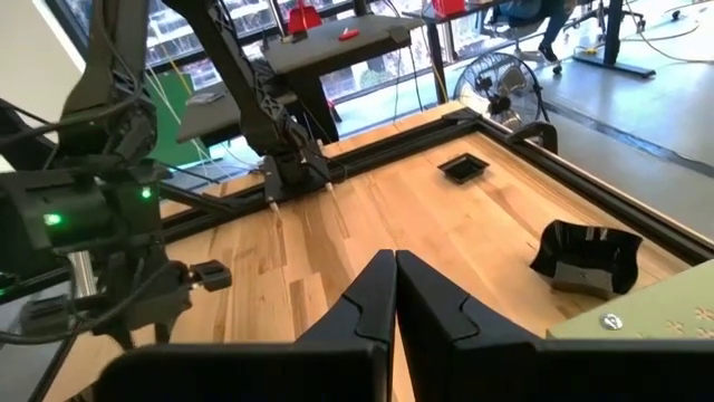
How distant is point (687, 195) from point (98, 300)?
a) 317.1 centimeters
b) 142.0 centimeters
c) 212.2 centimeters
c
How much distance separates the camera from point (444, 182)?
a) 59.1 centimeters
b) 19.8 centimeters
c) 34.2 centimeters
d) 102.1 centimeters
a
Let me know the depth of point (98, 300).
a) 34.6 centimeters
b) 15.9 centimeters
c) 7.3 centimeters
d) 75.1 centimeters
a
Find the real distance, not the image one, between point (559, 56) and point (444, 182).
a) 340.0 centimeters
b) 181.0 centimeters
a
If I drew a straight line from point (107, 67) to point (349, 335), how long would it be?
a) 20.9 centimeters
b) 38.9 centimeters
b
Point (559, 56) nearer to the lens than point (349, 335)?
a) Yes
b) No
b
